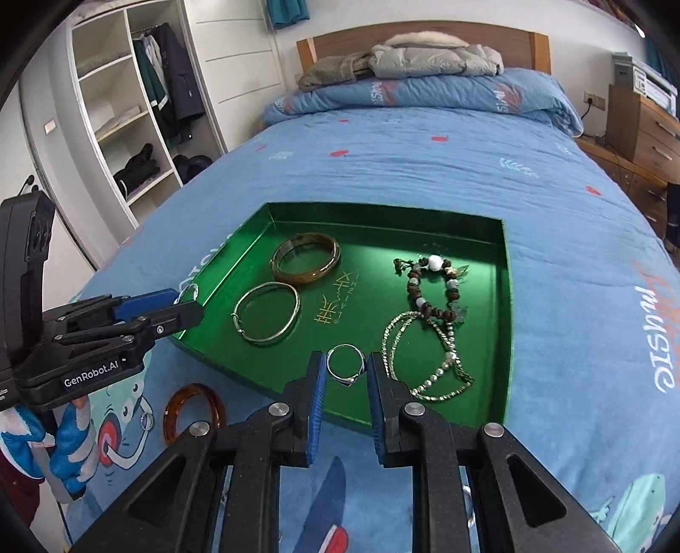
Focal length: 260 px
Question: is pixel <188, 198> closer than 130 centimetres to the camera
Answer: Yes

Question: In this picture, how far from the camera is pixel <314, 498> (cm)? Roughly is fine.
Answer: 13

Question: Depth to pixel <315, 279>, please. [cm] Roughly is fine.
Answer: 26

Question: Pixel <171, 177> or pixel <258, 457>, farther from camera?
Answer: pixel <171, 177>

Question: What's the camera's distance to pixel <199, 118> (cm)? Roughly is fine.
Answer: 112

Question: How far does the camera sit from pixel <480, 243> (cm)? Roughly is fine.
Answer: 25

